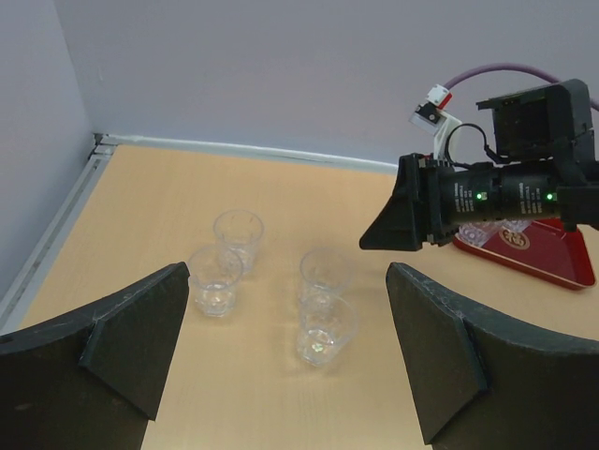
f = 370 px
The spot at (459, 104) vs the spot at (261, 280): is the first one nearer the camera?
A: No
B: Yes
A
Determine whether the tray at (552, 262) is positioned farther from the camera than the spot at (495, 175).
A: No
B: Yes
B
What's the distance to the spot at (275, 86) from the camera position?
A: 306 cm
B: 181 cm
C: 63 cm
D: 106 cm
C
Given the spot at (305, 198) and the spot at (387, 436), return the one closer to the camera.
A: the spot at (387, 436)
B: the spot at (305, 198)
A
